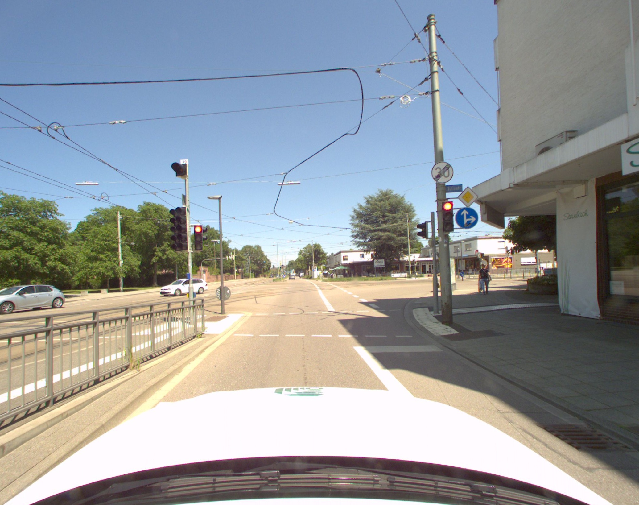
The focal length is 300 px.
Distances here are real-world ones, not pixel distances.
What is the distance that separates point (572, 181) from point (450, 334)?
4660mm

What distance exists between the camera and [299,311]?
39.3 ft

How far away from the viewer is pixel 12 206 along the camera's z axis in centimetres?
2367

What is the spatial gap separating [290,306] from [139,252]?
4255 cm

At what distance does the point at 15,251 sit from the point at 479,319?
106 ft

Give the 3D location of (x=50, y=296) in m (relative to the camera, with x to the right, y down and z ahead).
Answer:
(-15.23, 2.43, 15.54)

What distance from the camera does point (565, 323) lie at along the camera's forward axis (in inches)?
286

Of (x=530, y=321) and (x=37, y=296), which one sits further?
(x=37, y=296)

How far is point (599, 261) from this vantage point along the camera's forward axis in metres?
7.57

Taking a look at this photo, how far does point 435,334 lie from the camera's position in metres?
7.35

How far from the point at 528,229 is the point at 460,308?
23.6 feet

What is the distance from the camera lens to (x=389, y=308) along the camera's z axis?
1259 centimetres

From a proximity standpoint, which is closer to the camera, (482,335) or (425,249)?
(482,335)

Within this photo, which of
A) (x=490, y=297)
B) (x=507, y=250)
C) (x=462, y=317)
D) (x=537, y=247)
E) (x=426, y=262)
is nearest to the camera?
(x=462, y=317)

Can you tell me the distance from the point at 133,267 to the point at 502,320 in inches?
1634

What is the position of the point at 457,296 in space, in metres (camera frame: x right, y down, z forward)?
(6.94, 2.25, 15.70)

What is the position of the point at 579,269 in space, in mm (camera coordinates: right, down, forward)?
(6388, 447, 7965)

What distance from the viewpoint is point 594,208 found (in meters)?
7.71

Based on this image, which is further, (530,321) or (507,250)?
(507,250)

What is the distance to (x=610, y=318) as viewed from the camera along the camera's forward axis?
7.26m

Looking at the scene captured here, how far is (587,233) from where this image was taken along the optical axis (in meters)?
7.80

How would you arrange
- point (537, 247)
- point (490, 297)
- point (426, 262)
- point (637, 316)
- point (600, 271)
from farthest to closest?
point (426, 262) → point (537, 247) → point (490, 297) → point (600, 271) → point (637, 316)

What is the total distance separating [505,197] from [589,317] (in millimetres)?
3646
